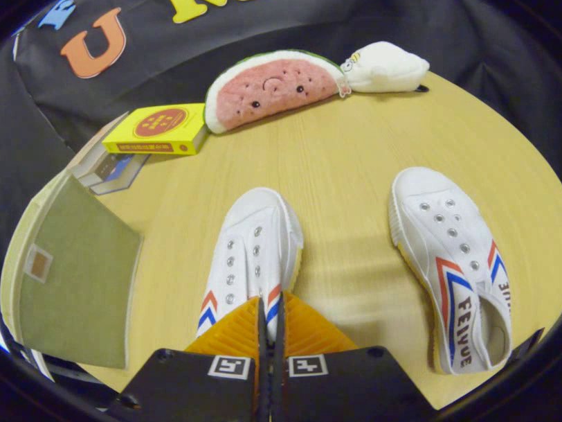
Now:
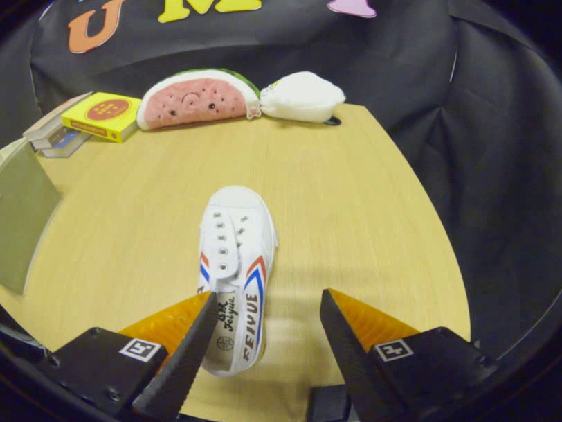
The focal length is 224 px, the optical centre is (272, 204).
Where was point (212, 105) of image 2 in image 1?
[300, 88]
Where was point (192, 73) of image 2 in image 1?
[259, 58]
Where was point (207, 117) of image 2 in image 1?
[296, 103]
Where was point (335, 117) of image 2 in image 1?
[421, 84]
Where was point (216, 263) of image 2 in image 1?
[468, 261]
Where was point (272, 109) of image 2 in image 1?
[365, 83]
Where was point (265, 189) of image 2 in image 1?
[425, 167]
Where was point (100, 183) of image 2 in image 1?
[192, 203]
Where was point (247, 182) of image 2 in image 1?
[402, 163]
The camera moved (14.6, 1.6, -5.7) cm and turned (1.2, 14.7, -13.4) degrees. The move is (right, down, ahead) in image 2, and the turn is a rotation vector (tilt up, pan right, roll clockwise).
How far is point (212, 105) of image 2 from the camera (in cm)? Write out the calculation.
In image 1: (300, 88)
Lens distortion: too large to triangulate
Depth: about 43.6 cm
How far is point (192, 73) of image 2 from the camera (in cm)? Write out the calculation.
In image 1: (259, 58)
Lens distortion: too large to triangulate
Depth: about 39.4 cm
